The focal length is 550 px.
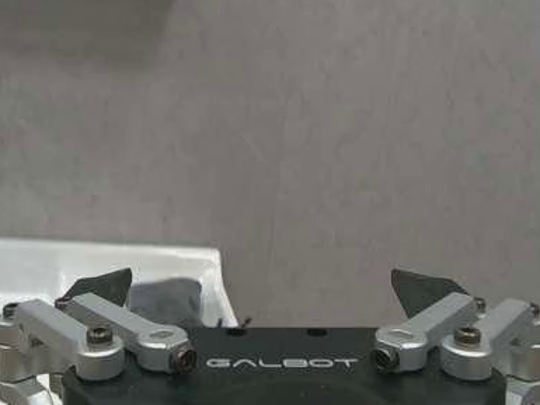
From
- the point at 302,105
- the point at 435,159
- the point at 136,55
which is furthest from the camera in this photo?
the point at 435,159

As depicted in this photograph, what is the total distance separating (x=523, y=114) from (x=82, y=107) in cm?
66.6

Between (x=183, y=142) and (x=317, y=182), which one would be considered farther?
(x=317, y=182)

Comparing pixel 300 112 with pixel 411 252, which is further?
pixel 411 252

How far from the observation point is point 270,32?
2.436 ft

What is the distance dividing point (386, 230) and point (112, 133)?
1.422 ft

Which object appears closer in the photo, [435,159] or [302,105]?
[302,105]

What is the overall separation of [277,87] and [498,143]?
36.9 centimetres

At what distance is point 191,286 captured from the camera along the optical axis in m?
0.691

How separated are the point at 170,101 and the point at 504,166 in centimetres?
53.2

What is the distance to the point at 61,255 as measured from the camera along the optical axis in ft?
2.364

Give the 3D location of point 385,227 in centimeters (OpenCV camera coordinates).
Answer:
(17.5, 3.7, 85.8)

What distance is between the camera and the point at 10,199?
2.334 ft

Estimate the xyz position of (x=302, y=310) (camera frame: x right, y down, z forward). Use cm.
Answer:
(4.8, 16.3, 85.9)

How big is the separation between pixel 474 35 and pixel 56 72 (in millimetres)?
605

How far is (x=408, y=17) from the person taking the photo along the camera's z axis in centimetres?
78.7

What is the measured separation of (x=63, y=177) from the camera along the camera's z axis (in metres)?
0.721

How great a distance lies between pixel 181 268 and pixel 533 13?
0.651 metres

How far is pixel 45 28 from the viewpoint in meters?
0.669

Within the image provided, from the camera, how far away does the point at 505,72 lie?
0.846 meters

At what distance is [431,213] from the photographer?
87.2 centimetres

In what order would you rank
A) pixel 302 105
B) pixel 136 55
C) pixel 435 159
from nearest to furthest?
pixel 136 55 → pixel 302 105 → pixel 435 159

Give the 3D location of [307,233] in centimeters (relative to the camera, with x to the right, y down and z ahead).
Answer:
(5.5, 4.4, 82.9)
